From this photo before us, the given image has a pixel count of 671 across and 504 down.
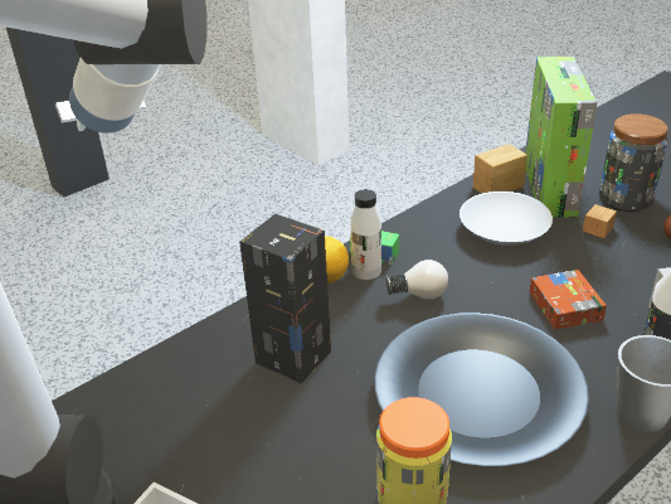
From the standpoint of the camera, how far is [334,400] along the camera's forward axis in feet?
3.178

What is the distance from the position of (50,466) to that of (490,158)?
0.844 metres

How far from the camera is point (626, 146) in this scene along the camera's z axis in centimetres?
121.4

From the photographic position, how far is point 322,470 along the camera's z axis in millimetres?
883

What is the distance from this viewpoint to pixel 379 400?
0.938 meters

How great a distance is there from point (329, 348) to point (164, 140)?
1961mm

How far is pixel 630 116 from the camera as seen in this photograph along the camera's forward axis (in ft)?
4.105

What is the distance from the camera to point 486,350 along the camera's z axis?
1022 mm

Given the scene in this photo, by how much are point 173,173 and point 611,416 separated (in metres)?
1.962

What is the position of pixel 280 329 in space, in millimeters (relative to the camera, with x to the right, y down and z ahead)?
(-66, 93, 958)

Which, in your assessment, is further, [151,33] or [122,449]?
[122,449]

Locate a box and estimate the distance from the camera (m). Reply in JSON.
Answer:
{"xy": [559, 134], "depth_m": 1.185}

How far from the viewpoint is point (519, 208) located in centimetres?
127.4

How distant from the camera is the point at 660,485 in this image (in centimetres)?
156.5

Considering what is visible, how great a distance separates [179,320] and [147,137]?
103.5cm

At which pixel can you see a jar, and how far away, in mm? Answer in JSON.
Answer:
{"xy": [633, 161], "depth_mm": 1220}

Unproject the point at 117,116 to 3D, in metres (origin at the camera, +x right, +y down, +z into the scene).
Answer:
(-0.230, -0.143, 0.850)

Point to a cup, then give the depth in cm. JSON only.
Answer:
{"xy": [654, 366], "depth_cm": 92.6}
